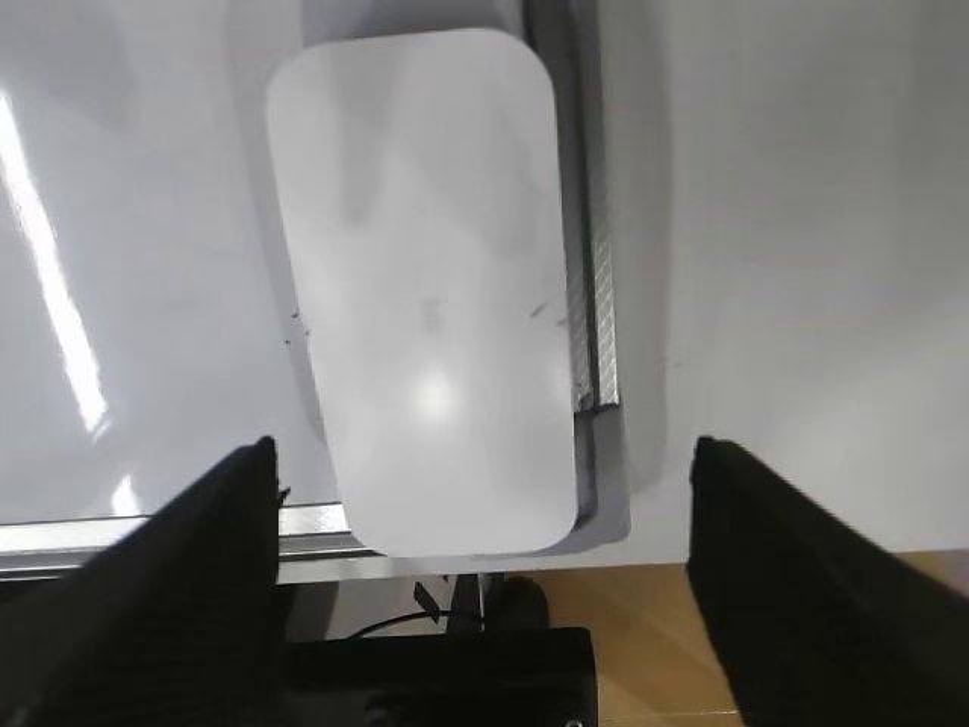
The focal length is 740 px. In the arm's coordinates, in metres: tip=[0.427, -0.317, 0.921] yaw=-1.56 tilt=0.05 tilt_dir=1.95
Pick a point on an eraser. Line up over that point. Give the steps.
Eraser: pixel (426, 290)
Where the gripper would land: (488, 340)
Offset right in the image ≈ -0.014 m
Offset up in the image ≈ 0.011 m
Image right, in the arm's axes = (cos(yaw), sin(yaw)) = (cos(-1.56), sin(-1.56)) = (0.011, -1.000)
Image up, in the arm's axes = (-sin(yaw), cos(yaw)) = (1.000, 0.011)
Move = offset right × image right + offset up × image up = -0.014 × (0.011, -1.000) + 0.011 × (1.000, 0.011) = (0.011, 0.014) m
Target = tip + move = (0.427, -0.317) + (0.011, 0.014) = (0.438, -0.303) m
Distance to move = √(0.011² + 0.014²) = 0.018 m
Already lined up (within 0.02 m)? 0.018 < 0.02, so yes
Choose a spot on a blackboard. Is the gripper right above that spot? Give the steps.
Blackboard: pixel (138, 227)
Where the gripper would land: (488, 340)
Offset right in the image ≈ -0.094 m
Offset up in the image ≈ 0.014 m
Image right, in the arm's axes = (cos(yaw), sin(yaw)) = (cos(-1.56), sin(-1.56)) = (0.011, -1.000)
Image up, in the arm's axes = (-sin(yaw), cos(yaw)) = (1.000, 0.011)
Move = offset right × image right + offset up × image up = -0.094 × (0.011, -1.000) + 0.014 × (1.000, 0.011) = (0.013, 0.094) m
Target = tip + move = (0.427, -0.317) + (0.013, 0.094) = (0.440, -0.223) m
Distance to move = √(0.013² + 0.094²) = 0.095 m
Lined up (within 0.02 m)? 0.095 ≥ 0.02, so no
